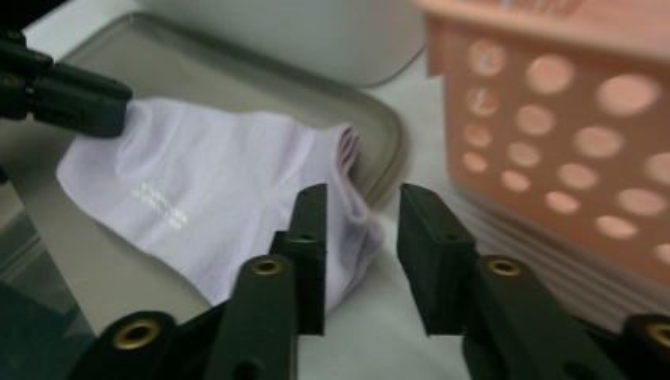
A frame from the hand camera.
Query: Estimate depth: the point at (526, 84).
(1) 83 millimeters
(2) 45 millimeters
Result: 1
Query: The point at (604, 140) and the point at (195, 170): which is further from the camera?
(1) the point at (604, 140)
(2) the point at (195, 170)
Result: 2
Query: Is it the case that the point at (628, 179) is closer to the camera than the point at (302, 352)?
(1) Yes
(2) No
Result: 1
